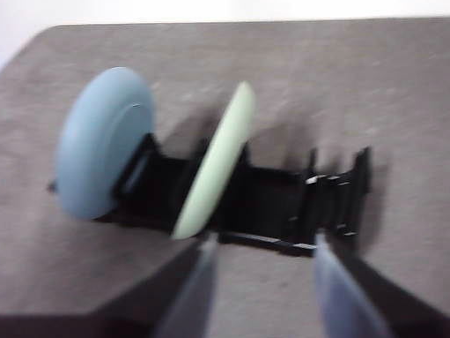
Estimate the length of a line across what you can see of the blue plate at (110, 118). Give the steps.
Real size ≈ 18.4 cm
Edge pixels: (65, 211), (136, 73)
Apparent size = √((136 - 65)² + (211 - 73)²) = 155 px
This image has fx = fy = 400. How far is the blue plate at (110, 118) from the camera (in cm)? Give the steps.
Distance from the camera = focal length · real size / apparent size = 400 · 18.4 / 155 = 47.5 cm
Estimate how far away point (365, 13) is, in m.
0.75
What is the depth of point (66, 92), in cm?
79.4
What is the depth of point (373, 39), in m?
0.71
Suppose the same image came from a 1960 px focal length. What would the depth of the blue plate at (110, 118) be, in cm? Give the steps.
Distance from the camera = focal length · real size / apparent size = 1960 · 18.4 / 155 = 232.7 cm
